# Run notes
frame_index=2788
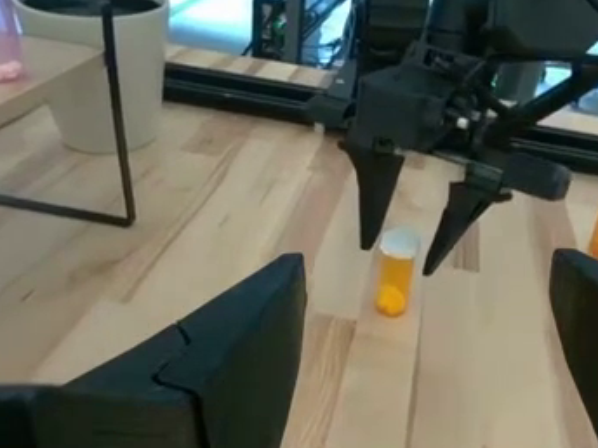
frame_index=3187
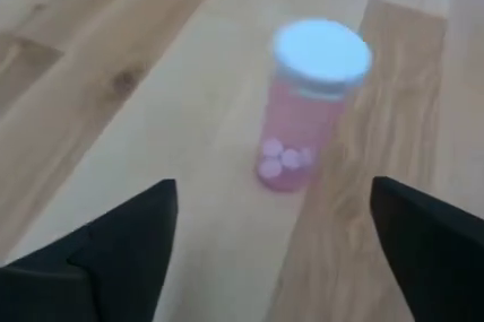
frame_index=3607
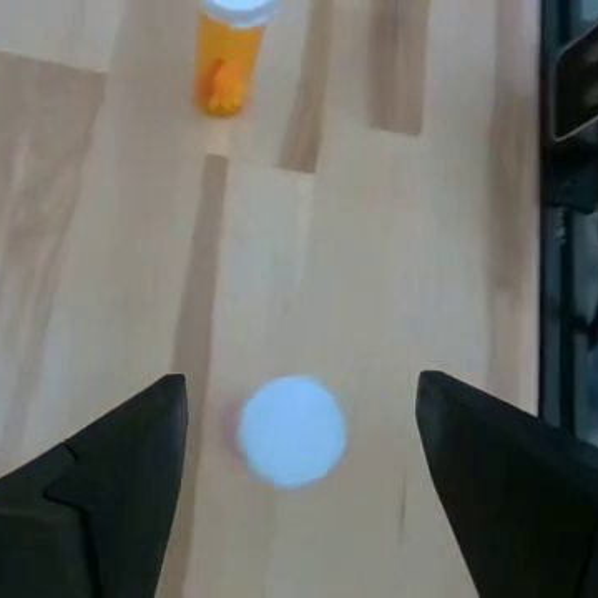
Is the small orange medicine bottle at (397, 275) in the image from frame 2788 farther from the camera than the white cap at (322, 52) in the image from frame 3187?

yes

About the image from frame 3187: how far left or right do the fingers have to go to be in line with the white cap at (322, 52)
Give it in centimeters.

1.2 centimetres to the right

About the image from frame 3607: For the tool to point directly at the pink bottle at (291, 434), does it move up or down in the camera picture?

down

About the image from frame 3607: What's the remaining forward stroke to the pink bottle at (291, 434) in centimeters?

about 1.5 centimetres

